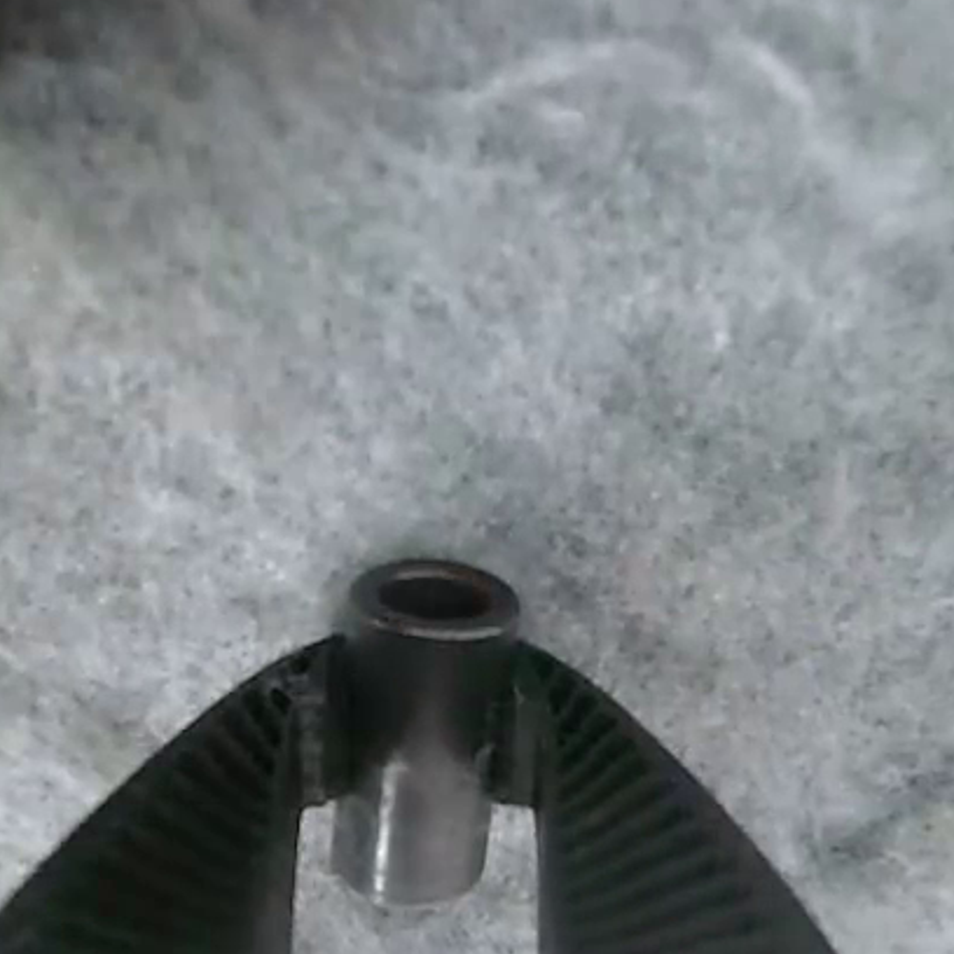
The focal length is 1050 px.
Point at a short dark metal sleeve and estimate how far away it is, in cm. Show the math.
Position in the image: (433, 627)
Opposite edges: (409, 903), (436, 562)
Size in pixels = √((436 - 409)² + (903 - 562)²) = 342 px
Physical size ≈ 3.8 cm
Depth = focal length × physical size / size in pixels = 1050 × 3.8 / 342 = 11.7 cm
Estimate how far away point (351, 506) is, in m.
0.118
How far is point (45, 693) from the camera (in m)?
0.124
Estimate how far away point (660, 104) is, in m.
0.105
